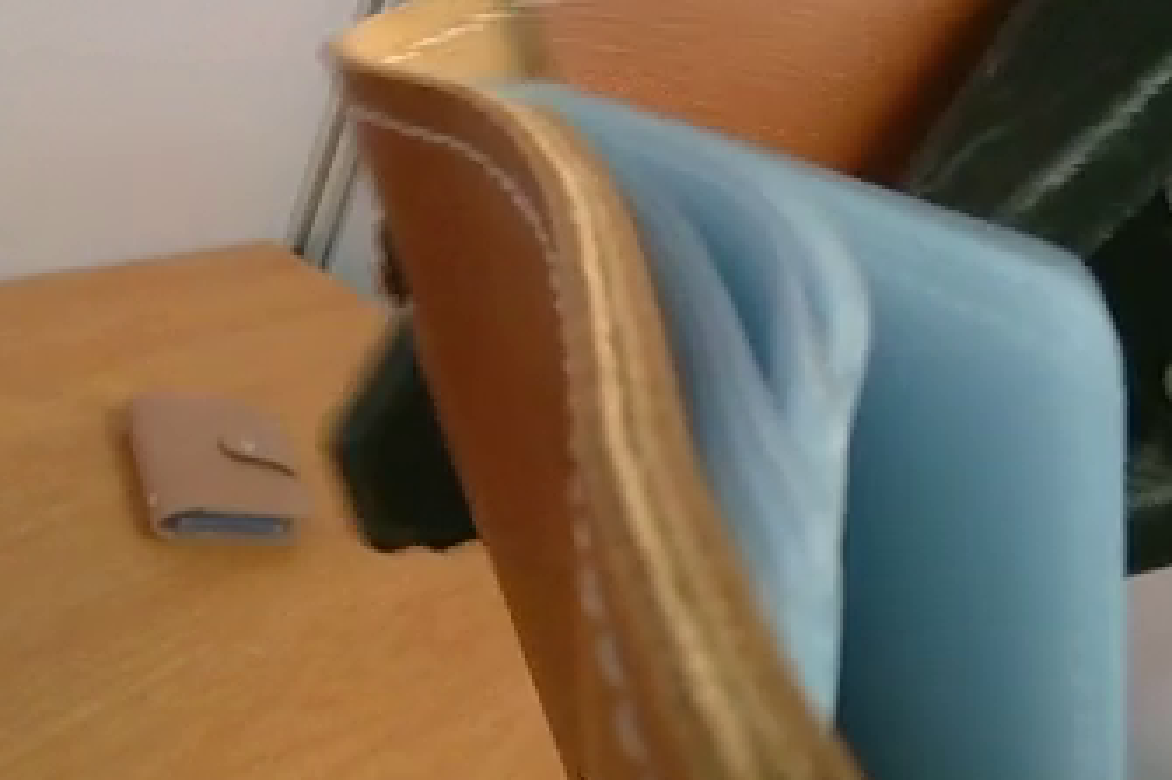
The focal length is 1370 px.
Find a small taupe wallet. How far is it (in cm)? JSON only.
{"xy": [215, 459], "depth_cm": 70.1}
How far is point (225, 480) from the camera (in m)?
0.688
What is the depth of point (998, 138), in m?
0.116
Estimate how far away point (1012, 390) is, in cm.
8.4
